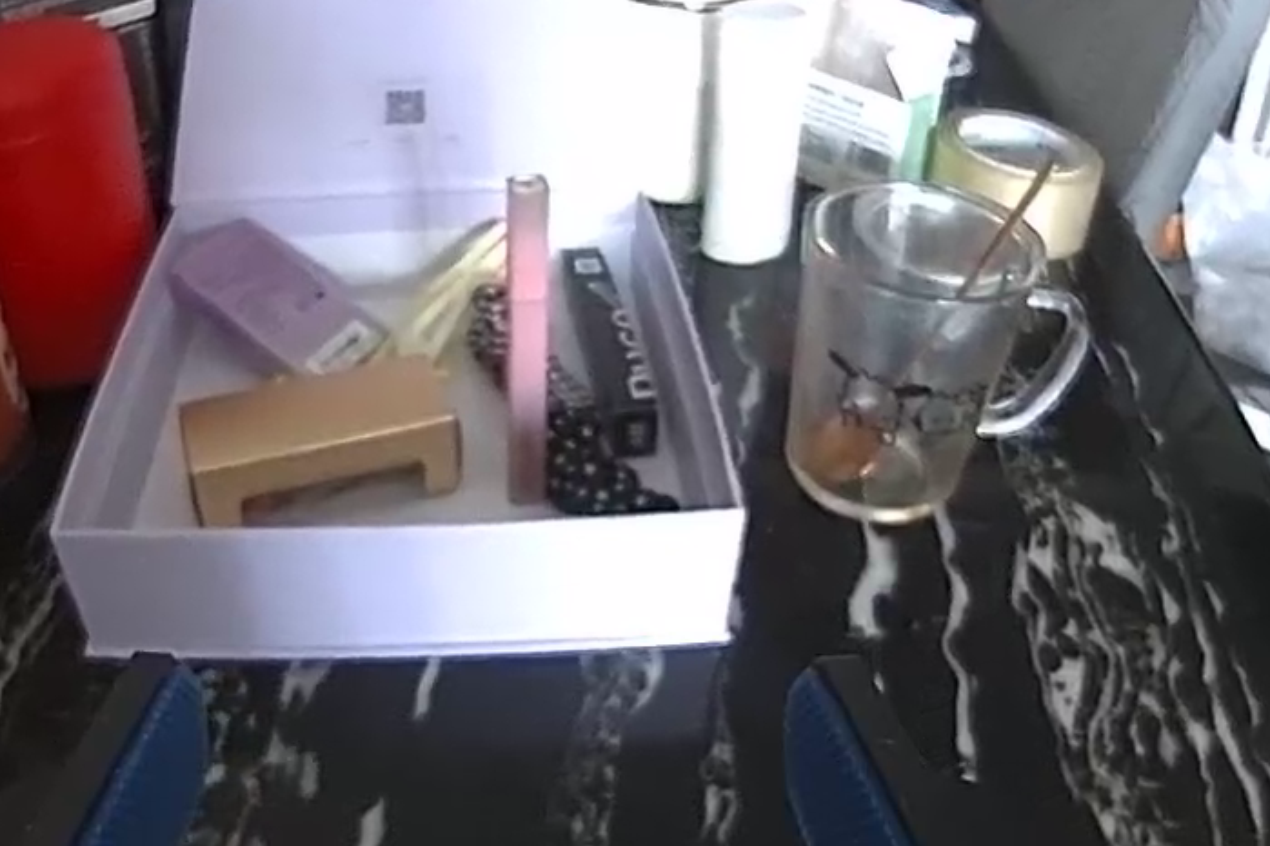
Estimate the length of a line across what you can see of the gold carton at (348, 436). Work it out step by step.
True span ≈ 9.9 cm
Edges: (185, 460), (457, 420)
Span in pixels = sqrt((457 - 185)^2 + (460 - 420)^2) = 275 px
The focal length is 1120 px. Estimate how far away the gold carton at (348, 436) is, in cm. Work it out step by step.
Distance from the camera = focal length * true span / span in pixels = 1120 * 9.9 / 275 = 40.3 cm
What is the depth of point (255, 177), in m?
0.512
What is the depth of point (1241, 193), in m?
1.707
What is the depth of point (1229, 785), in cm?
30.0
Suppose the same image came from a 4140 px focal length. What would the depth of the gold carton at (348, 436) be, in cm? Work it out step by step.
Distance from the camera = focal length * true span / span in pixels = 4140 * 9.9 / 275 = 149.0 cm
